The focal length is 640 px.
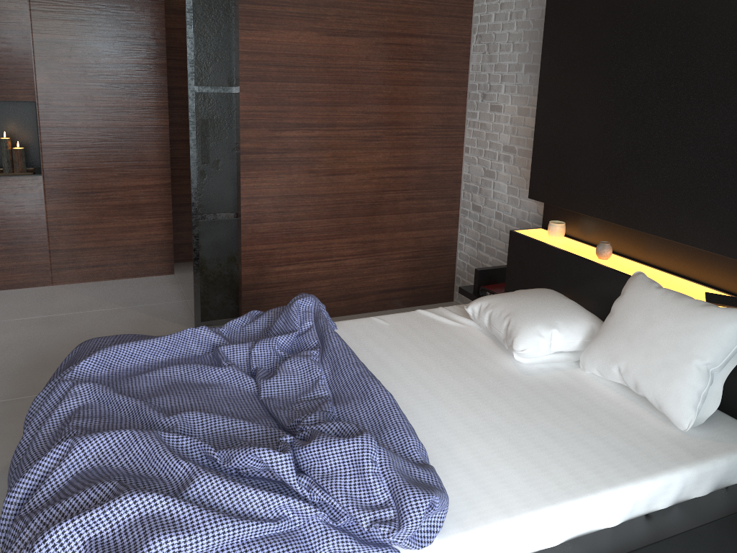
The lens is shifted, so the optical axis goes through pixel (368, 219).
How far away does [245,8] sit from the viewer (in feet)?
11.5

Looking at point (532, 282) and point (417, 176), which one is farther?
point (417, 176)

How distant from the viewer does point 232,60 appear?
3622 millimetres

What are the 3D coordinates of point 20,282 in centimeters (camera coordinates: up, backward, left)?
(-44, -446, 244)

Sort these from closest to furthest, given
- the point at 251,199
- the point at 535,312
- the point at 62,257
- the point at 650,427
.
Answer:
the point at 650,427
the point at 535,312
the point at 251,199
the point at 62,257

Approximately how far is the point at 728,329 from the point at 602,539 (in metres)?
0.84

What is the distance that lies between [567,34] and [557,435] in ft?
6.26

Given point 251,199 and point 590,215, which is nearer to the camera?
point 590,215

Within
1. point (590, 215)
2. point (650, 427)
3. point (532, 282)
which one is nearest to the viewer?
point (650, 427)

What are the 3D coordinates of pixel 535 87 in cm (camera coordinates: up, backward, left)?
(74, -358, -94)

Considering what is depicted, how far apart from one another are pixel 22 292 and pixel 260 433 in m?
3.30

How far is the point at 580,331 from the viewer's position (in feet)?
8.45

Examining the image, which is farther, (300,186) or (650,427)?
(300,186)

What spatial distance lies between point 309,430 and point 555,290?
5.76 feet

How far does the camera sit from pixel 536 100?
11.7ft

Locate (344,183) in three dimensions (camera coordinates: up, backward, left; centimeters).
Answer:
(22, -397, 15)

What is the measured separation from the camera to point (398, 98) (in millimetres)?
3994

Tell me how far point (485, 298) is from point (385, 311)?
1.48m

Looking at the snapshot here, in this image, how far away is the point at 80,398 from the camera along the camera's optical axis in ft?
6.40

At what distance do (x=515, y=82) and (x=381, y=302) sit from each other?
1.66m

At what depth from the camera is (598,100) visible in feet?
9.53

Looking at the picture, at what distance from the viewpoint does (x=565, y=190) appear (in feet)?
10.3

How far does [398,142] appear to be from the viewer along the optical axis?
160 inches
